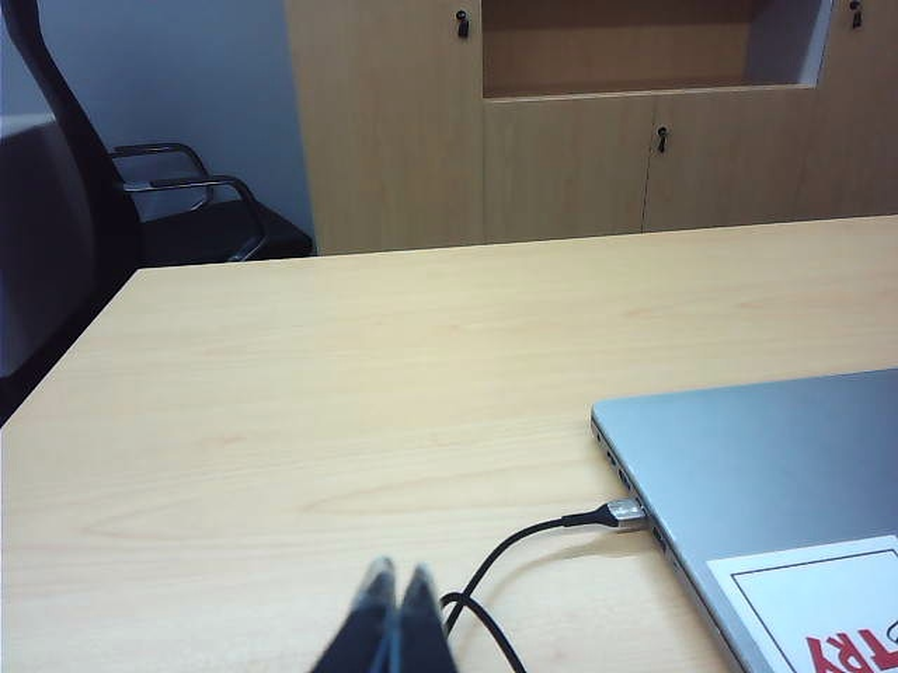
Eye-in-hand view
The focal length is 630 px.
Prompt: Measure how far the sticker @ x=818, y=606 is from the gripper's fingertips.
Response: The gap between the jaw tips and the sticker @ x=818, y=606 is about 9 in.

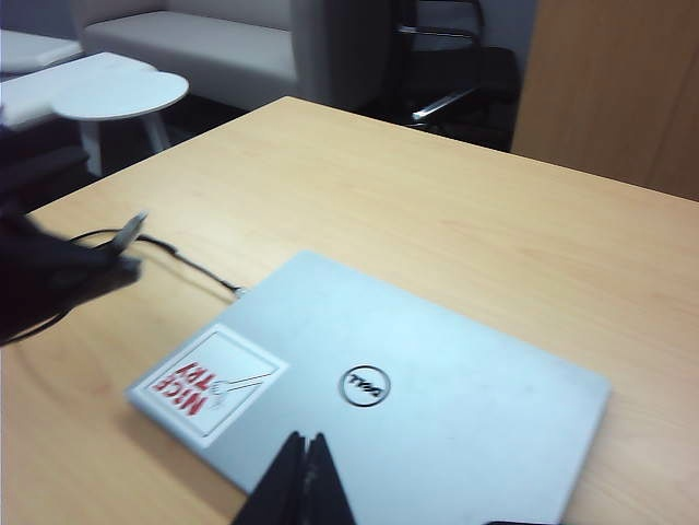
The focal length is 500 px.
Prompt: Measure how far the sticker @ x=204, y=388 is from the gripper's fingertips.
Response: The gap between the jaw tips and the sticker @ x=204, y=388 is about 13 in.

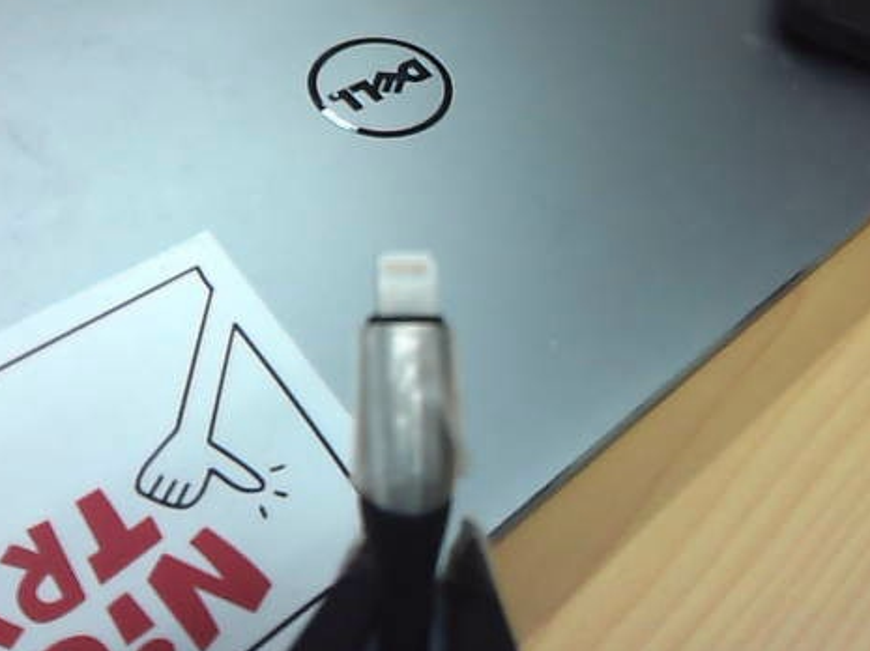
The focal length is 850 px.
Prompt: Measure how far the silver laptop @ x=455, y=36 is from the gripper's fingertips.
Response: The gap between the jaw tips and the silver laptop @ x=455, y=36 is about 7 in.

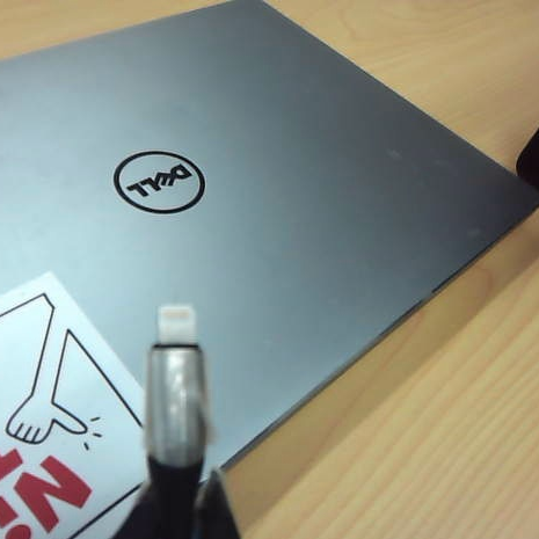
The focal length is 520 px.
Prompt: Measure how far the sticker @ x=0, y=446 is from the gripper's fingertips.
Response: The gap between the jaw tips and the sticker @ x=0, y=446 is about 3 in.

